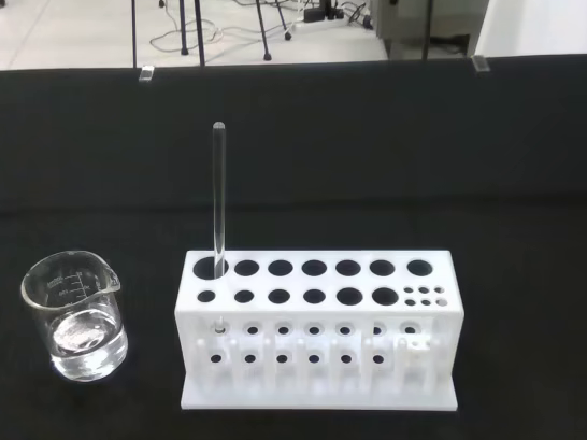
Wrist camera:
Prompt: the white test tube rack located at (316, 327) further than 910 millimetres from cam
Response: no

Prompt: the surface at (28, 267) further than 300 millimetres from cam
Response: yes

Prompt: the surface at (60, 57) further than 4000 millimetres from cam
Response: no

Prompt: the surface at (22, 188) further than 1000 millimetres from cam
Response: no

Prompt: the surface at (125, 126) further than 450 millimetres from cam
Response: yes

Prompt: the surface at (341, 44) further than 1000 millimetres from cam
Response: yes

